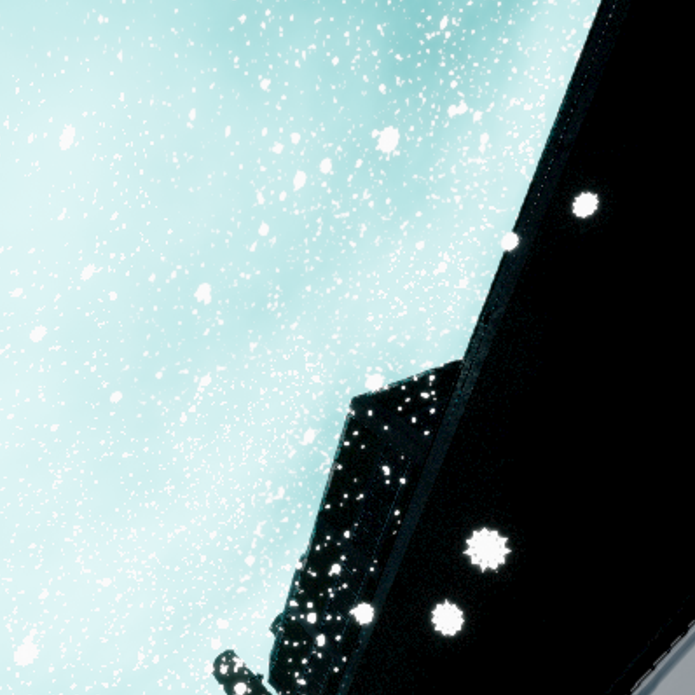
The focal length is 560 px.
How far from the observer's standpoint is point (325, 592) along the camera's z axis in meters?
32.7

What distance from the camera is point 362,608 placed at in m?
3.86

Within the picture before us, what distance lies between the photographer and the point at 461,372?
602 centimetres

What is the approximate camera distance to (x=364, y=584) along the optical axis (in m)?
30.4

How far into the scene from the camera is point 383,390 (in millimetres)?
30197

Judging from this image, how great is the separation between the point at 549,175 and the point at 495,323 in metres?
1.38

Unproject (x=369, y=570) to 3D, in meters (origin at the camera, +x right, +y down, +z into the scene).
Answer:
(1.15, 12.28, 29.60)

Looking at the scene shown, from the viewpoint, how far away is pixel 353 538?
1196 inches

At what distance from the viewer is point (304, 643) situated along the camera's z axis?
110 feet

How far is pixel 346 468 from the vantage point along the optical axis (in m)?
29.7

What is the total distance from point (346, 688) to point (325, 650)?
93.2 feet

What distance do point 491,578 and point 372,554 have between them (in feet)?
82.2

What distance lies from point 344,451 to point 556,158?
1013 inches

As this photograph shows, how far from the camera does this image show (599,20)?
4.63 metres

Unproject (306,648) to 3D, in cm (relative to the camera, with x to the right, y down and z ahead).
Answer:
(-273, 2002, 3506)

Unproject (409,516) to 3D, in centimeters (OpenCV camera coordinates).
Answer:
(77, 216, 692)

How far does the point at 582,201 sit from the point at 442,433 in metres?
2.86
